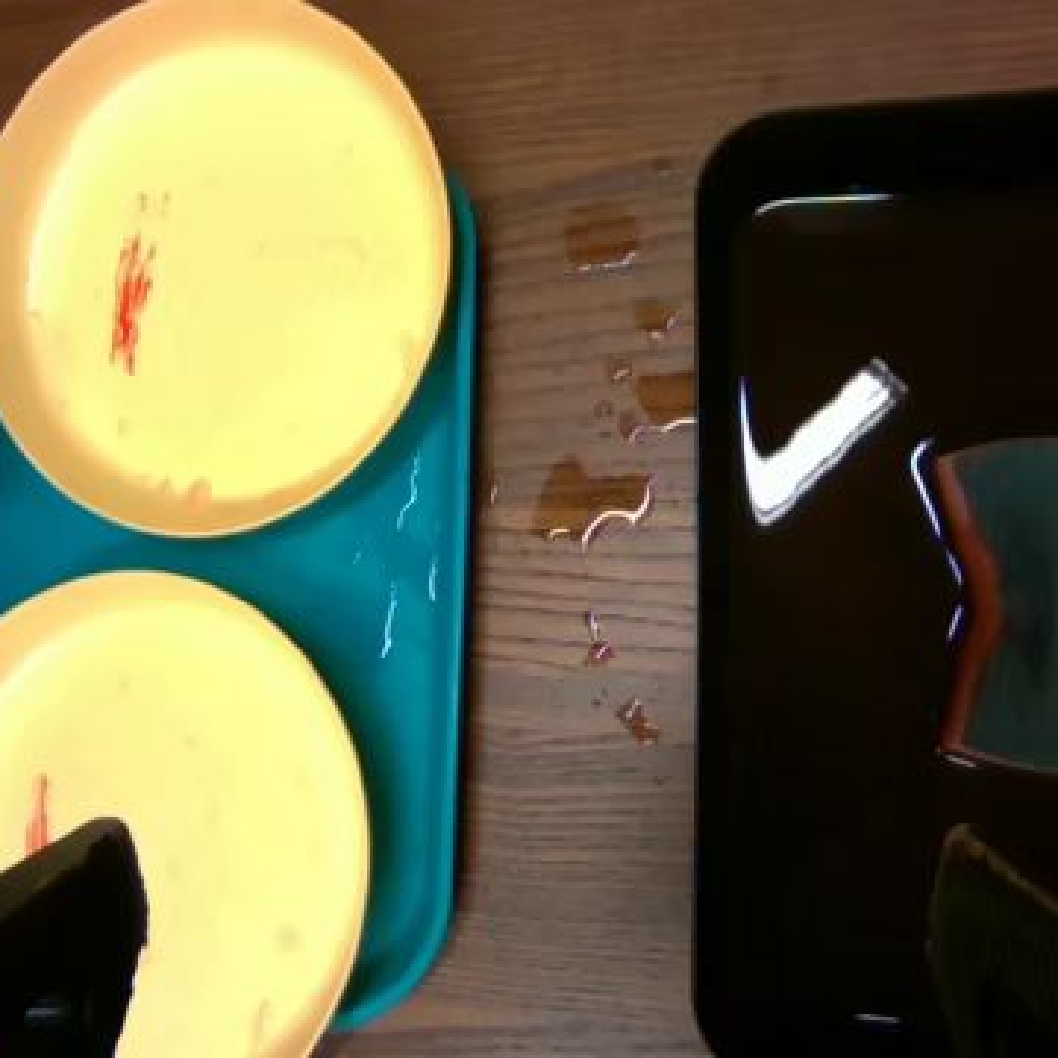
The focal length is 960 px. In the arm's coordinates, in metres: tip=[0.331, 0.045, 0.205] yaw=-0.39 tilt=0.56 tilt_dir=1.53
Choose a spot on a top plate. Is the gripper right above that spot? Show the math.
Top plate: at (210, 245)
Spot straight below the gripper: (675, 695)
Offset right in the image ~ -0.163 m
Offset up in the image ~ 0.158 m
Image right, in the arm's axes = (cos(yaw), sin(yaw)) = (cos(-0.39), sin(-0.39)) = (0.925, -0.380)
Image up, in the arm's axes = (-sin(yaw), cos(yaw)) = (0.380, 0.925)
Move = offset right * image right + offset up * image up = -0.163 * (0.925, -0.380) + 0.158 * (0.380, 0.925) = (-0.091, 0.208) m
Goal = tip + move = (0.331, 0.045) + (-0.091, 0.208) = (0.240, 0.253) m
Distance to move = sqrt((-0.091)**2 + 0.208**2) = 0.227 m
Lined up (within 0.02 m)? 0.227 >= 0.02, so no
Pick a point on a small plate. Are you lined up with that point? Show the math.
Small plate: at (133, 706)
Spot straight below the gripper: (675, 695)
Offset right in the image ~ -0.189 m
Offset up in the image ~ -0.008 m
Image right, in the arm's axes = (cos(yaw), sin(yaw)) = (cos(-0.39), sin(-0.39)) = (0.925, -0.380)
Image up, in the arm's axes = (-sin(yaw), cos(yaw)) = (0.380, 0.925)
Move = offset right * image right + offset up * image up = -0.189 * (0.925, -0.380) + (-0.008) * (0.380, 0.925) = (-0.178, 0.064) m
Goal = tip + move = (0.331, 0.045) + (-0.178, 0.064) = (0.153, 0.109) m
Distance to move = sqrt((-0.178)**2 + 0.064**2) = 0.189 m
Lined up (within 0.02 m)? 0.189 >= 0.02, so no
